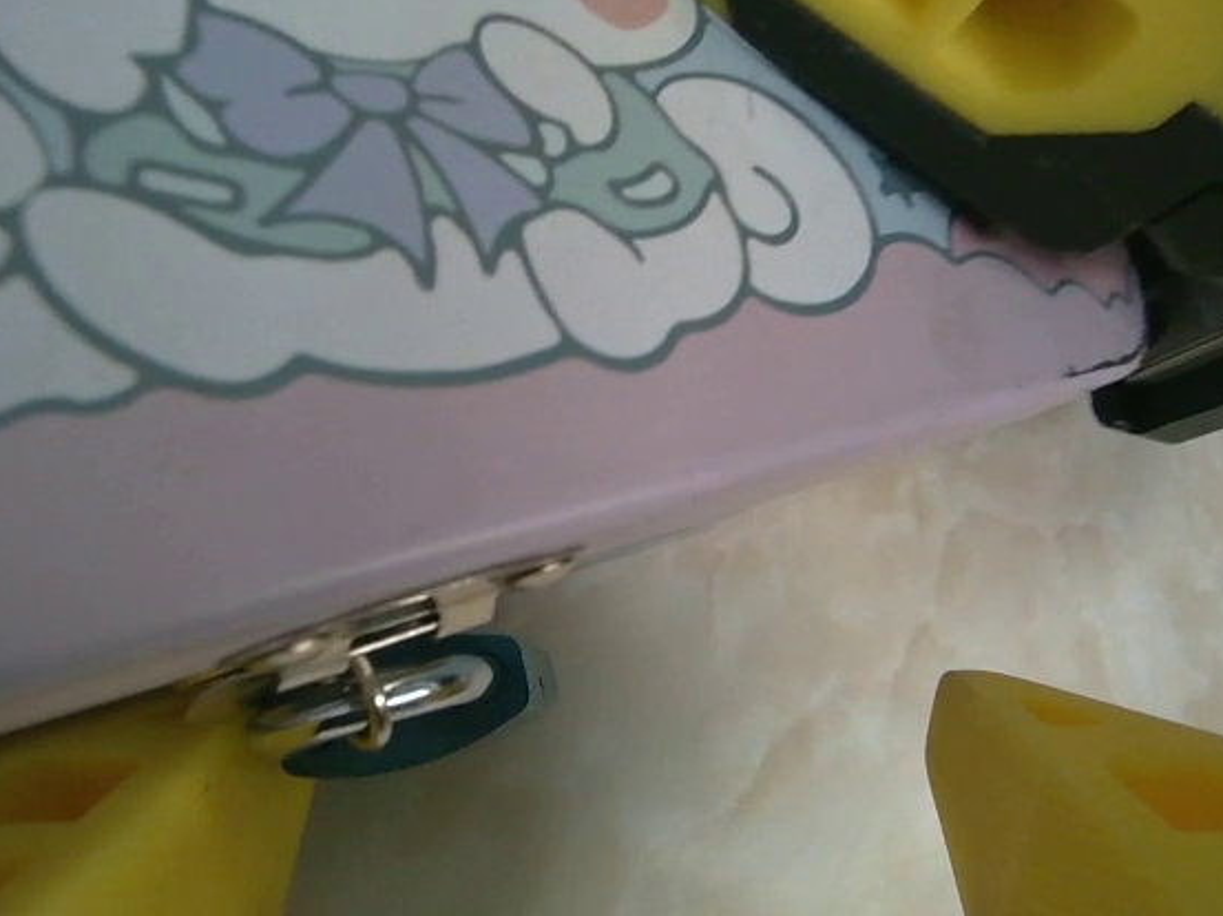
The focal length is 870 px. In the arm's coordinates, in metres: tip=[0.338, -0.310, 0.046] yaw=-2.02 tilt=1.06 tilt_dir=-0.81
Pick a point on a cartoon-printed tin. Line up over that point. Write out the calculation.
Cartoon-printed tin: pixel (368, 186)
Where the gripper would land: (506, 738)
Gap right in the picture ≈ -0.045 m
Gap up in the picture ≈ 0.019 m
Picture right, in the arm's axes = (cos(yaw), sin(yaw)) = (cos(-2.02), sin(-2.02)) = (-0.434, -0.901)
Picture up, in the arm's axes = (-sin(yaw), cos(yaw)) = (0.901, -0.434)
Move = gap right × picture right + gap up × picture up = -0.045 × (-0.434, -0.901) + 0.019 × (0.901, -0.434) = (0.037, 0.032) m
New position = tip + move = (0.338, -0.310) + (0.037, 0.032) = (0.375, -0.278) m
Distance to move = √(0.037² + 0.032²) = 0.049 m
Lined up before moving (within 0.02 m)? 0.049 ≥ 0.02, so no
